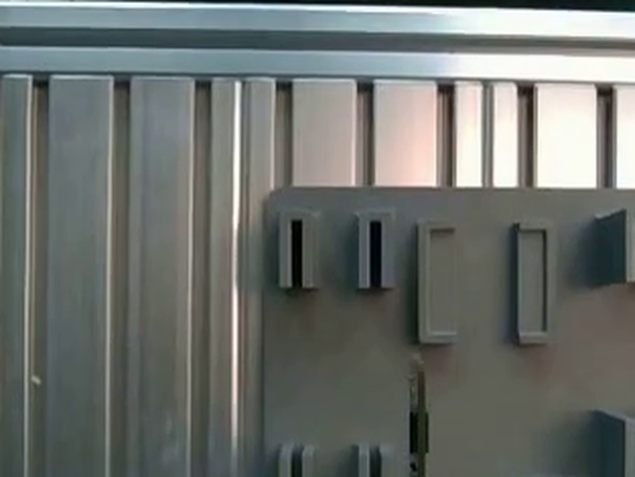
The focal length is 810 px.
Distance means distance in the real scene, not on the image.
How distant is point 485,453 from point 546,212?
0.392 feet

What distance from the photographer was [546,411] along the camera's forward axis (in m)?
0.375

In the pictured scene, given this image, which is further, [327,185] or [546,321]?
[327,185]

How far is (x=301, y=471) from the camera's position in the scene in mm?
364

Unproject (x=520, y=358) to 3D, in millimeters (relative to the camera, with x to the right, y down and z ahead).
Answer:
(97, 57, 377)

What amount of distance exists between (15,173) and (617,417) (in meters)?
0.304

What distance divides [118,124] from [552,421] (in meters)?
0.254

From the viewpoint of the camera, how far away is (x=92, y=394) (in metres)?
0.388

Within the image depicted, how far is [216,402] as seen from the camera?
386mm

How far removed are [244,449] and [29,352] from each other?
0.374ft

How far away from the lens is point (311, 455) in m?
0.360

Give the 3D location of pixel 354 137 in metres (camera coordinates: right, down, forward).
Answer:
(0.018, -0.048, 0.396)

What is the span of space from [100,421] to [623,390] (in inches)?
9.95

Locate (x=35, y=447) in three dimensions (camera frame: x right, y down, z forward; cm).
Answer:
(-13.6, 10.1, 38.7)

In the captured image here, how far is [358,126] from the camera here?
398mm

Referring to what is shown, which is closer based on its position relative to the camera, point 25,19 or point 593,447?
point 593,447

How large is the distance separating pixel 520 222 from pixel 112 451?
0.732 feet

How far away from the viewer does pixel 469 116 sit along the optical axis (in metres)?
0.395

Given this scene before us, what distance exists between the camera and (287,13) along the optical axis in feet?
1.316

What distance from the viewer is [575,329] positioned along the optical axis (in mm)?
378
